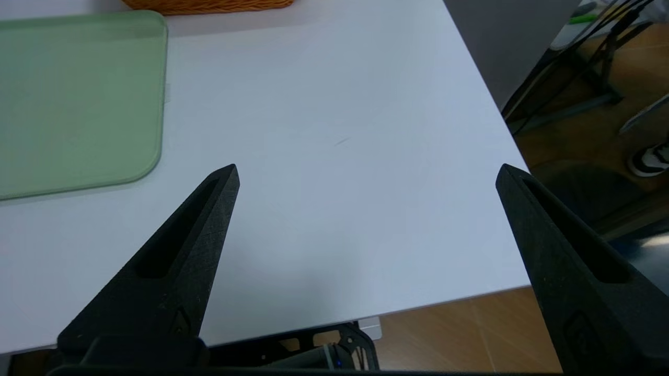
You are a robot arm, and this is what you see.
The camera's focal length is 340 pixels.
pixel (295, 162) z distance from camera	37.0 centimeters
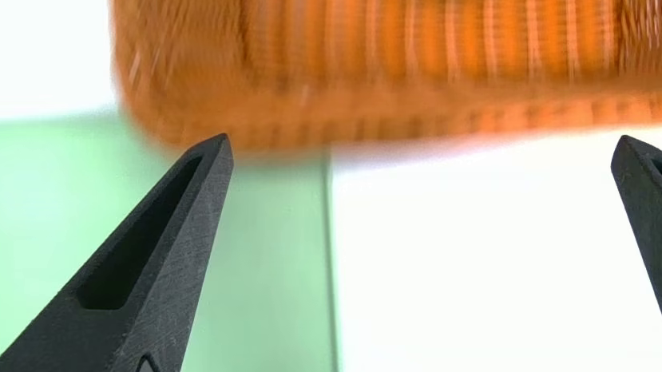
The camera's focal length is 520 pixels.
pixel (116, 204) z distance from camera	32.5 centimeters
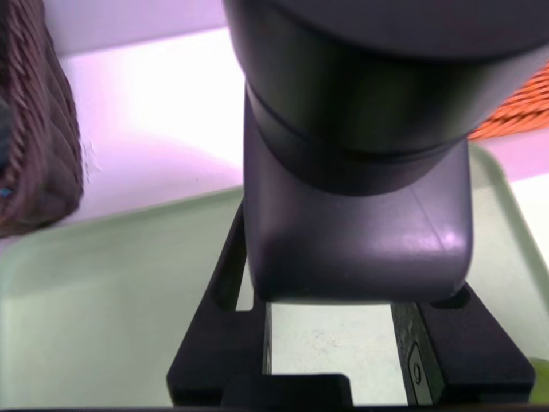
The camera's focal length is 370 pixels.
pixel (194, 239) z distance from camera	27.9 centimeters
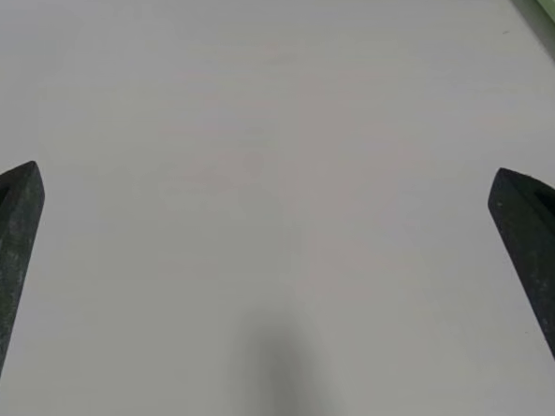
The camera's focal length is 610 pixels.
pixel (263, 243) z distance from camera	22.4 centimeters
